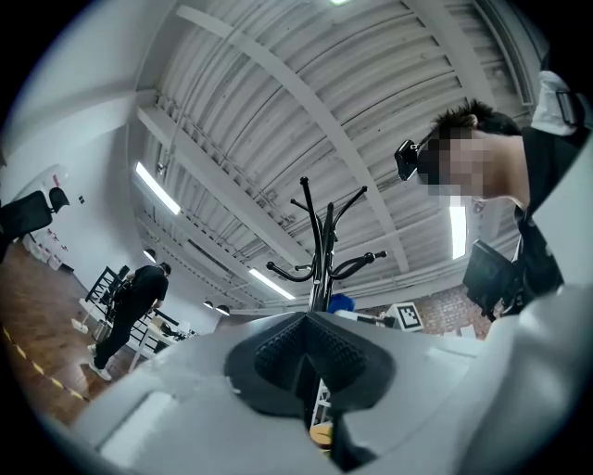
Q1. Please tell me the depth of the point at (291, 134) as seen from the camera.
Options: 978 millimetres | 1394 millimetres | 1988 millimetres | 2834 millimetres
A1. 1394 millimetres

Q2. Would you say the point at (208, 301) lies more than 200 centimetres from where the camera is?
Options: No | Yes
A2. Yes

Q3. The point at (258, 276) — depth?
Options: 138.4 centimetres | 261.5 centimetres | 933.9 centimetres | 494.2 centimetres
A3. 261.5 centimetres

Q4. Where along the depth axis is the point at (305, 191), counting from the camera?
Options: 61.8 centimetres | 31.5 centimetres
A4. 31.5 centimetres

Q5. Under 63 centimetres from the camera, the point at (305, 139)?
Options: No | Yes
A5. No

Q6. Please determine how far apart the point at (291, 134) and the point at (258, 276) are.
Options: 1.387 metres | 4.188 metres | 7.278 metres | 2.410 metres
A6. 2.410 metres

